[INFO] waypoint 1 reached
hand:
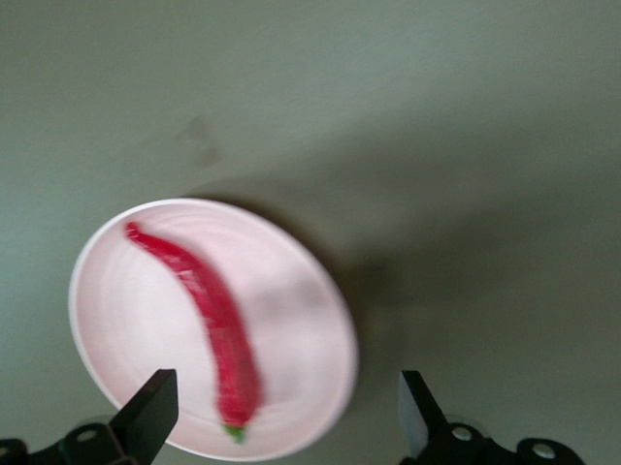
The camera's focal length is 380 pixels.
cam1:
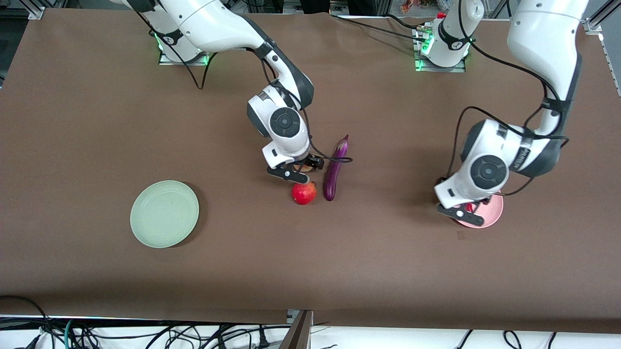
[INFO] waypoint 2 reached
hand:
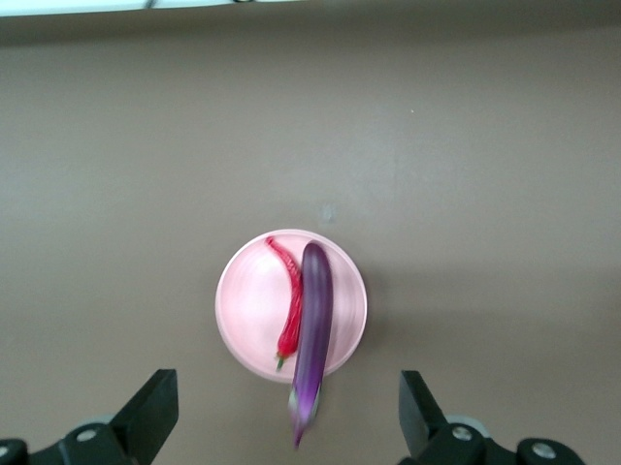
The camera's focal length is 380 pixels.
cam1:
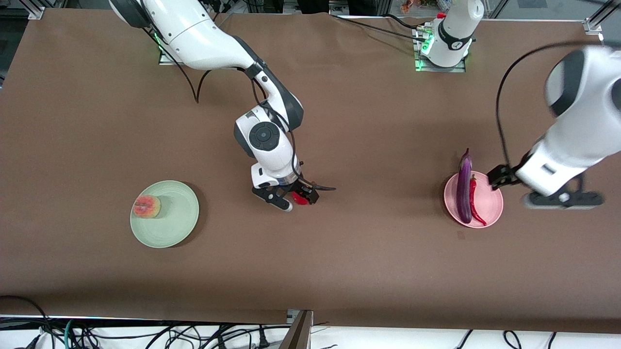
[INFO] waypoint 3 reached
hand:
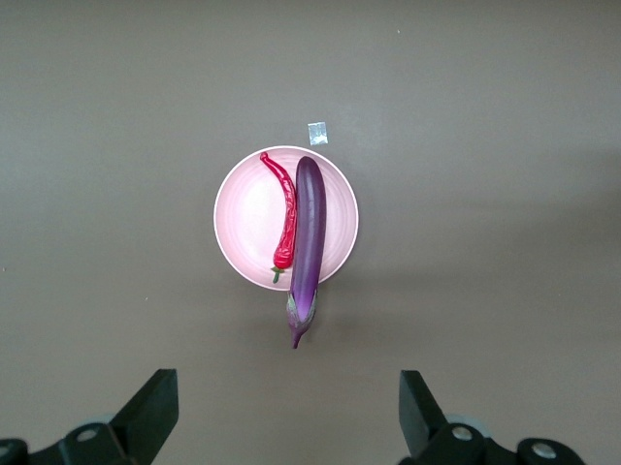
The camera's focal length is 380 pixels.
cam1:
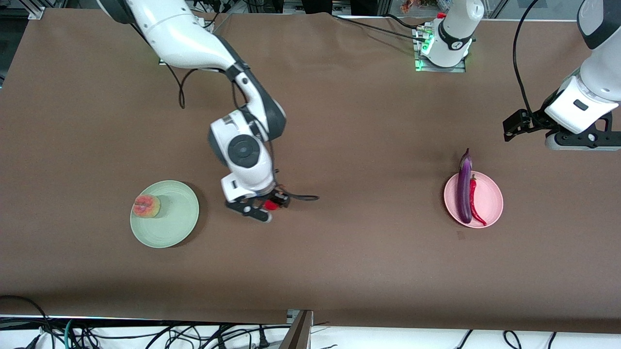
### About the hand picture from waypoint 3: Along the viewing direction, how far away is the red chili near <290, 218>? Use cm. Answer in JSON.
{"answer_cm": 50.8}

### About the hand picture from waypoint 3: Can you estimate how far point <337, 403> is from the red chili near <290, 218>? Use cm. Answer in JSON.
{"answer_cm": 28.7}

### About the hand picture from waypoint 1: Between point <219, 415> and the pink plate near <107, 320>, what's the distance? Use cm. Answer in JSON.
{"answer_cm": 10.6}

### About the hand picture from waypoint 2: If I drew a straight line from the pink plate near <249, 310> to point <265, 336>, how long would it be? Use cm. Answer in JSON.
{"answer_cm": 4.2}

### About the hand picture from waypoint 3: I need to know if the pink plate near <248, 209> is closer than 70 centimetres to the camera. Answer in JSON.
{"answer": true}

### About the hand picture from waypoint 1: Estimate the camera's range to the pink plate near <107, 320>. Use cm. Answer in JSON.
{"answer_cm": 27.1}

